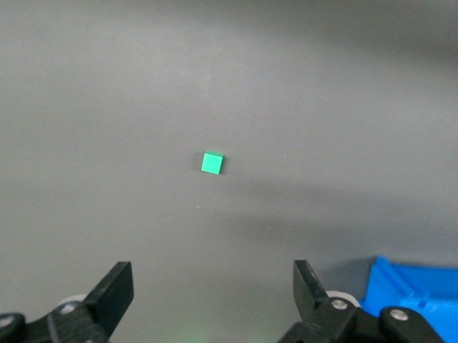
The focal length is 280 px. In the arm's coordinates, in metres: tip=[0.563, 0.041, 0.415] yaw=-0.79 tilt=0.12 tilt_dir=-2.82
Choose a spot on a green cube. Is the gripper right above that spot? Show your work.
Green cube: at (212, 162)
Spot straight below the gripper: (237, 165)
Offset right in the image ≈ -0.048 m
Offset up in the image ≈ 0.011 m
Image right, in the arm's axes = (cos(yaw), sin(yaw)) = (cos(-0.79), sin(-0.79)) = (0.704, -0.710)
Image up, in the arm's axes = (-sin(yaw), cos(yaw)) = (0.710, 0.704)
Move = offset right × image right + offset up × image up = -0.048 × (0.704, -0.710) + 0.011 × (0.710, 0.704) = (-0.026, 0.042) m
New position = tip + move = (0.563, 0.041) + (-0.026, 0.042) = (0.537, 0.083) m
Distance to move = √((-0.026)² + 0.042²) = 0.049 m
Lined up (within 0.02 m)? 0.049 ≥ 0.02, so no
